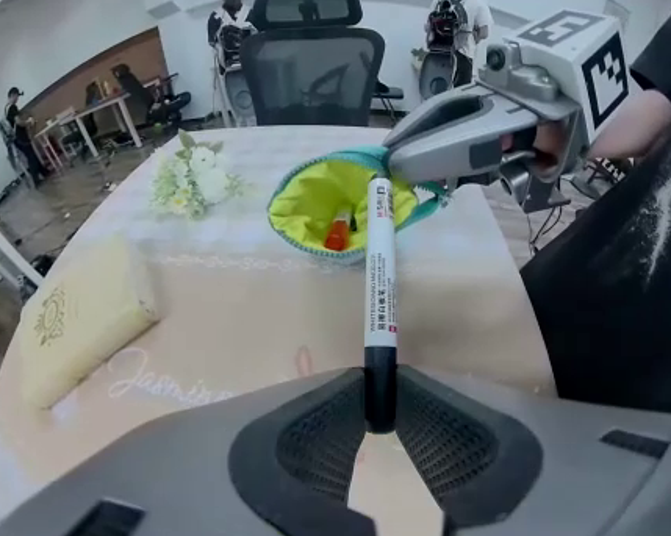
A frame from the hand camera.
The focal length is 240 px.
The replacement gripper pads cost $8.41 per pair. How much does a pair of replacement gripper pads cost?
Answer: A pair of replacement gripper pads costs $8.41.
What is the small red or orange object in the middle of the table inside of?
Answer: It is inside an open pouch with a bright yellow-green lining.
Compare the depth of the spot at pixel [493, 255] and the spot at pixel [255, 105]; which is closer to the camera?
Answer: spot at pixel [493, 255]
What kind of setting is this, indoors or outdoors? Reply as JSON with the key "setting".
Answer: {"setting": "indoors"}
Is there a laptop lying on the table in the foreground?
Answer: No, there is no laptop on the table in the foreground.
